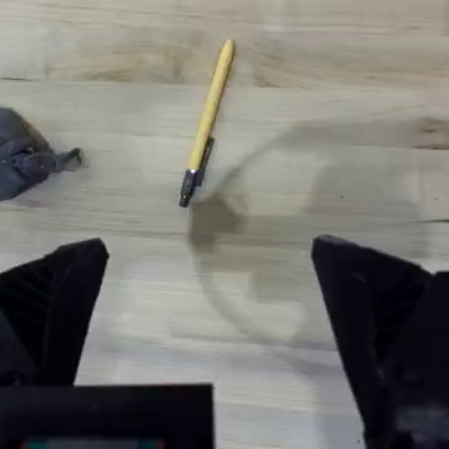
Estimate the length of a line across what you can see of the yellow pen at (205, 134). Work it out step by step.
Real size ≈ 14.5 cm
Opposite edges: (185, 206), (232, 41)
Apparent size = √((232 - 185)² + (206 - 41)²) = 172 px
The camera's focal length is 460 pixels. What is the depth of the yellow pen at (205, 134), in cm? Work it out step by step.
Distance = focal length × real size / apparent size = 460 × 14.5 / 172 = 38.8 cm
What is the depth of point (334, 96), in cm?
37.9
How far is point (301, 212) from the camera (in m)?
0.39
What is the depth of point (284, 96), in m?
0.38
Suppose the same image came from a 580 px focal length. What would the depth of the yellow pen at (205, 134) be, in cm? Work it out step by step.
Distance = focal length × real size / apparent size = 580 × 14.5 / 172 = 48.9 cm
